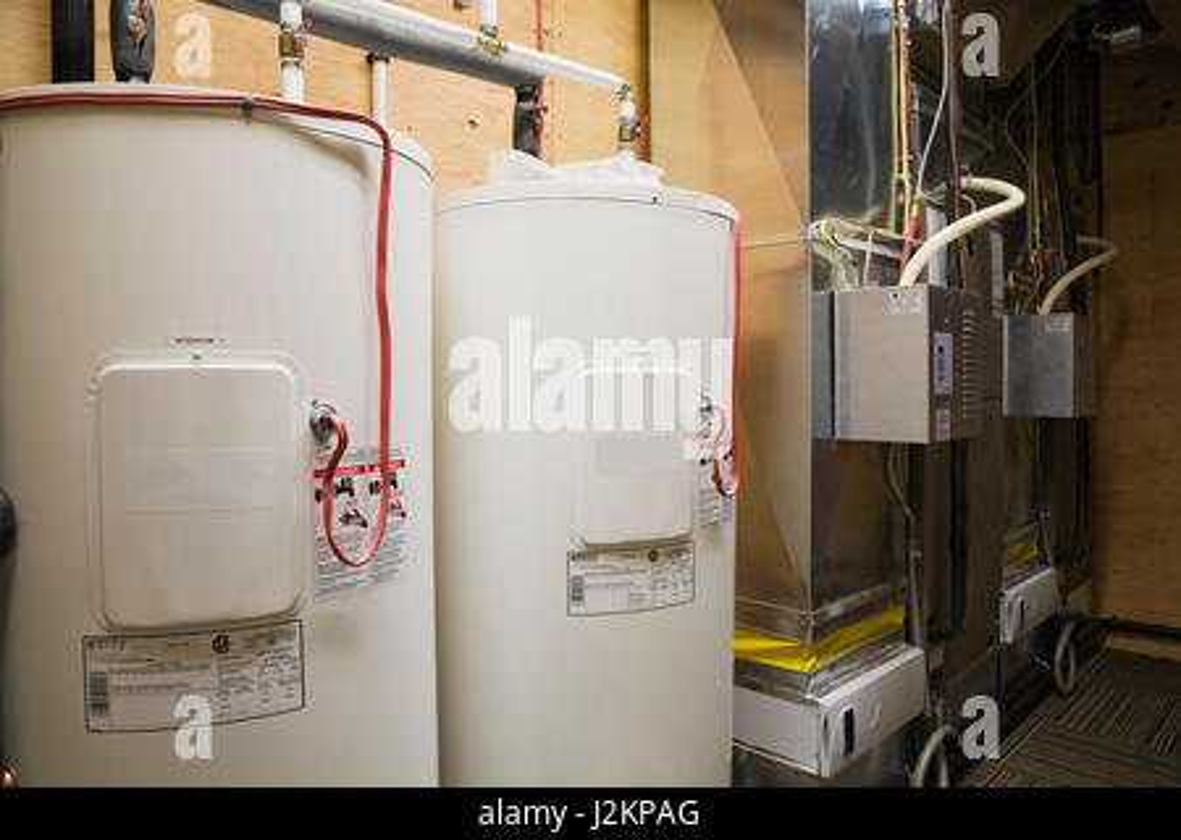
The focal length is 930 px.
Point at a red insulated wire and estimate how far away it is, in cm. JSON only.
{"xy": [733, 384], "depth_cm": 169.2}
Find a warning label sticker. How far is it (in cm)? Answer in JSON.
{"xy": [192, 673], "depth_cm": 122.4}
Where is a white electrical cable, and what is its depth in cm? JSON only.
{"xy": [964, 224], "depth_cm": 211.2}
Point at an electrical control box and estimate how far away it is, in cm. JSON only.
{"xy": [904, 363], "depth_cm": 198.2}
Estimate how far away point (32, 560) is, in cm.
121.7
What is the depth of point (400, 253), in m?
1.391
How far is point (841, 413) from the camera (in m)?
2.072
